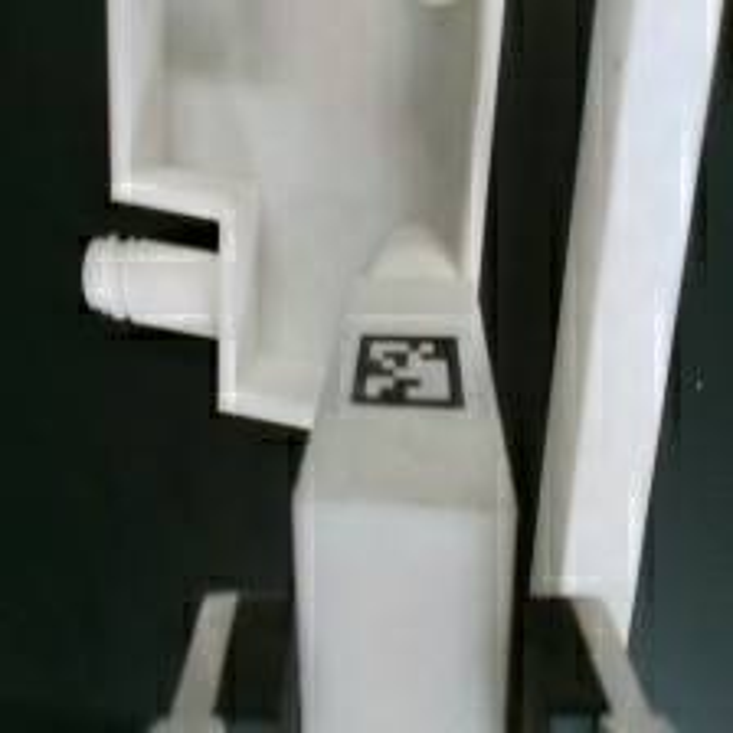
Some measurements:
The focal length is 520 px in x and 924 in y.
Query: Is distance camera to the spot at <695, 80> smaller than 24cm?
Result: yes
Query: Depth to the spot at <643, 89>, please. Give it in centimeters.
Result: about 12.3cm
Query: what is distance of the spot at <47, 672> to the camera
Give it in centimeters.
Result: about 20.5cm
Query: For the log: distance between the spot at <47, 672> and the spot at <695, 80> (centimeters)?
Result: about 24.5cm
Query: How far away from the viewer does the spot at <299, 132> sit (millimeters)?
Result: about 162mm
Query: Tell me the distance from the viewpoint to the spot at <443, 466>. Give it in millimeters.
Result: about 69mm
